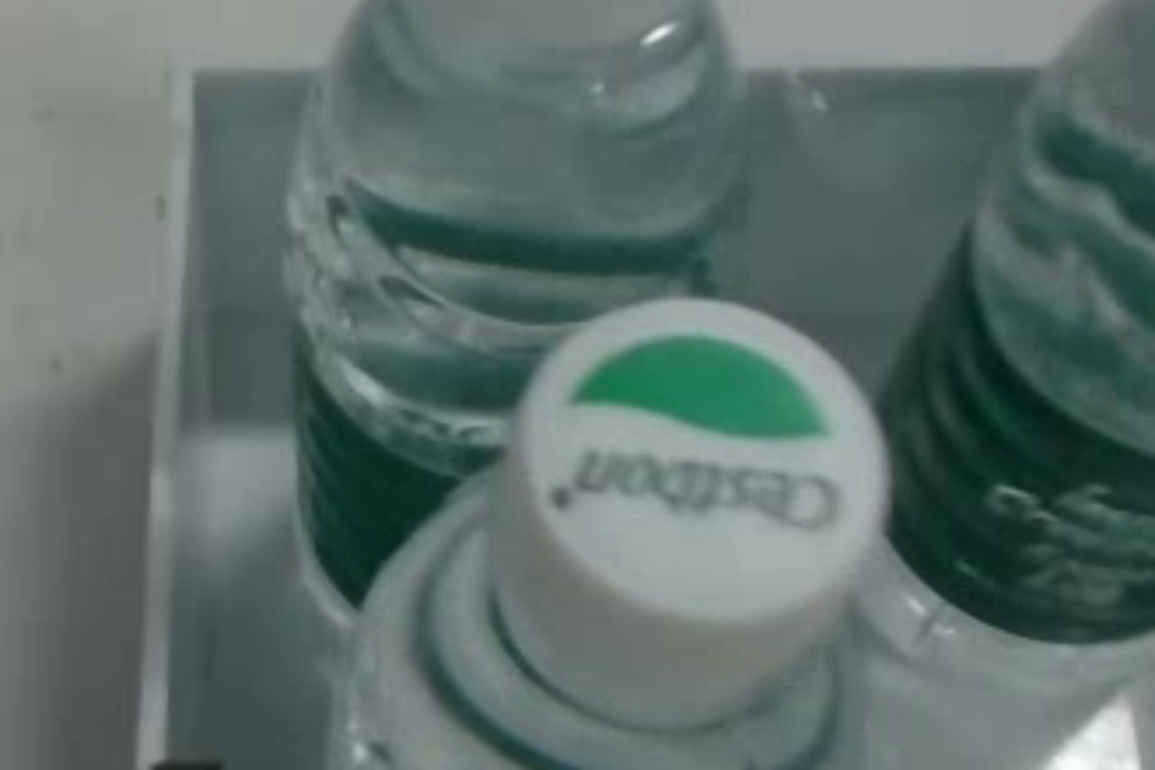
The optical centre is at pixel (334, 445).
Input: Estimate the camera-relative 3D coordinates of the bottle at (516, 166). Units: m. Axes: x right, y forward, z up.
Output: [0.020, 0.237, 0.031]
